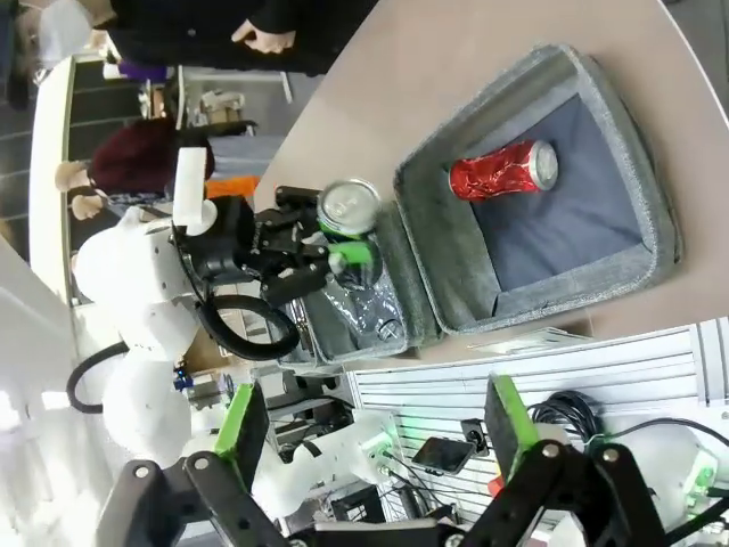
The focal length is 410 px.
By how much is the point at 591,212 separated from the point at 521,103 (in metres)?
0.140

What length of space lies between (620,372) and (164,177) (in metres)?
2.146

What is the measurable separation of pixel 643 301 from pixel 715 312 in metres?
0.081

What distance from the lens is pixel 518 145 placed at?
0.395 m

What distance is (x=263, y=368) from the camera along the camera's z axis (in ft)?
8.609

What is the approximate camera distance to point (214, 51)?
2.425 feet

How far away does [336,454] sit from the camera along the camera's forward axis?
1042mm

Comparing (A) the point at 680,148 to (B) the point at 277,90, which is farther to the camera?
(B) the point at 277,90

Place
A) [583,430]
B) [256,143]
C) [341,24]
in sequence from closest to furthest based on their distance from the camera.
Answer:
[583,430]
[341,24]
[256,143]

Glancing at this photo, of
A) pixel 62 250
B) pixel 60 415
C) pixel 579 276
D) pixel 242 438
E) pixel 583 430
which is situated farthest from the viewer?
pixel 62 250

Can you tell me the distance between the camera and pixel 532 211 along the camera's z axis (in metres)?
0.437

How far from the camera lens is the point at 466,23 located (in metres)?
0.456

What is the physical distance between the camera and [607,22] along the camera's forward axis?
0.302m

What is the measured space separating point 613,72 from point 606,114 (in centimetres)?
10.8

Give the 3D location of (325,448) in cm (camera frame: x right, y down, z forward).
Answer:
(-10.8, 44.6, 104.7)

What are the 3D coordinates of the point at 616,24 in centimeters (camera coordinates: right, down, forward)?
(24.9, -25.6, 29.5)

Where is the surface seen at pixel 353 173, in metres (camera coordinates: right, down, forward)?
(-0.022, -0.205, 0.755)

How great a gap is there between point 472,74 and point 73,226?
245.69 inches

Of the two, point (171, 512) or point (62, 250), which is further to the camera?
point (62, 250)

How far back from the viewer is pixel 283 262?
383 mm

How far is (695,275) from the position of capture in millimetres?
291

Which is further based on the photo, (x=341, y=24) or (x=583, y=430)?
(x=341, y=24)

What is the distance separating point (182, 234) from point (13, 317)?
376.1 cm
